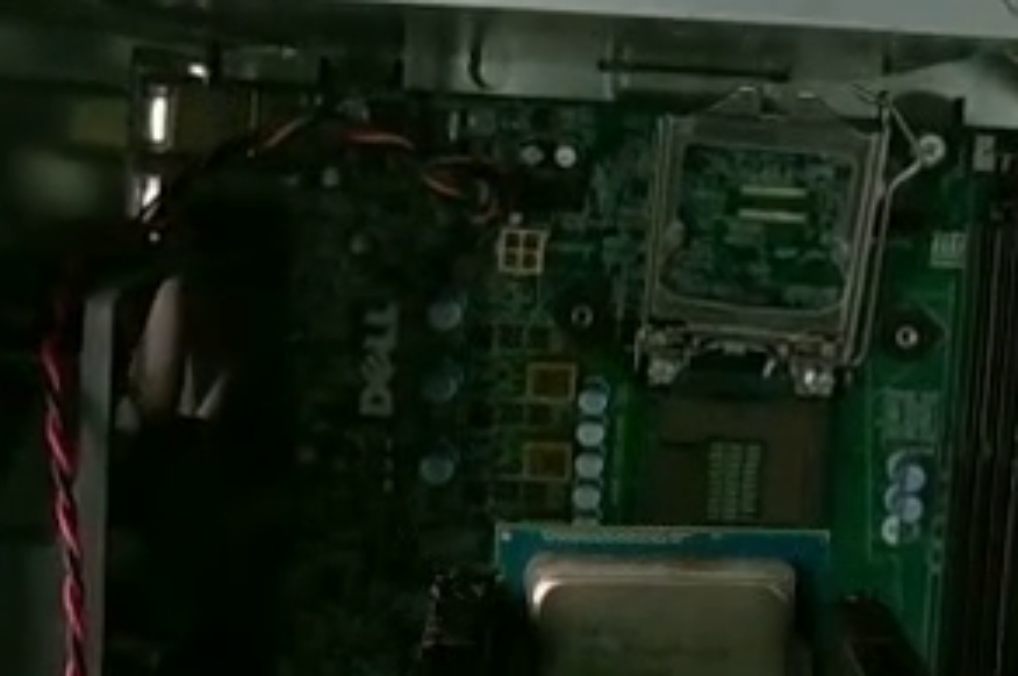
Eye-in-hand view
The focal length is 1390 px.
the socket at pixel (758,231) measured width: 5 cm
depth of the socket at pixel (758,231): 32 cm
